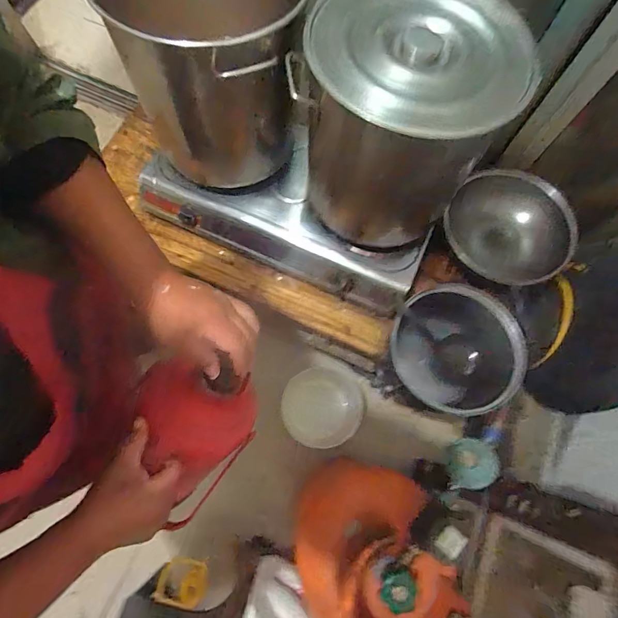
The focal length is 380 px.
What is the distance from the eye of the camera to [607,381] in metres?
1.006

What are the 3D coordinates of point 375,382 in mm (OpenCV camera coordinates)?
(224, 248, 1271)

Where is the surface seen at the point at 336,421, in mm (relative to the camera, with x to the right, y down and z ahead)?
(83, 347, 1157)

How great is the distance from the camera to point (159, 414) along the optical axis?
0.482 m

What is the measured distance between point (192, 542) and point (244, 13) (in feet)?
4.552

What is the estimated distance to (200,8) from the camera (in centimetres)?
91.3

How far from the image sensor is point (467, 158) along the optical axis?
0.546 m

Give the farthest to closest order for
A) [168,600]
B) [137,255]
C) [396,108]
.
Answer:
[168,600] → [396,108] → [137,255]

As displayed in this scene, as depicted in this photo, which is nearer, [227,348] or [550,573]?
[227,348]

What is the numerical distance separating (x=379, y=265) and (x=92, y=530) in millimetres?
716

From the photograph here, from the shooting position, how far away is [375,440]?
4.084 ft

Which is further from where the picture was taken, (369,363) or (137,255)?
(369,363)

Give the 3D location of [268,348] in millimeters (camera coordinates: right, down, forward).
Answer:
(-136, 134, 1281)

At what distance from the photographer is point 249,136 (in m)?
0.813

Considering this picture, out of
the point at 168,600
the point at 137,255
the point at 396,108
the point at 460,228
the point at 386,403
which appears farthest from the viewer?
the point at 386,403

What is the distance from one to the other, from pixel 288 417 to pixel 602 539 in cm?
81.1

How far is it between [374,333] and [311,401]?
1.302ft

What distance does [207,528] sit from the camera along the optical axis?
109.0cm

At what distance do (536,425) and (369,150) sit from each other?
974 millimetres

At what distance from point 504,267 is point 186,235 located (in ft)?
2.752

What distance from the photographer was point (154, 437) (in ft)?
1.530

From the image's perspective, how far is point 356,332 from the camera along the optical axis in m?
0.933

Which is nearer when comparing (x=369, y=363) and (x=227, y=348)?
(x=227, y=348)
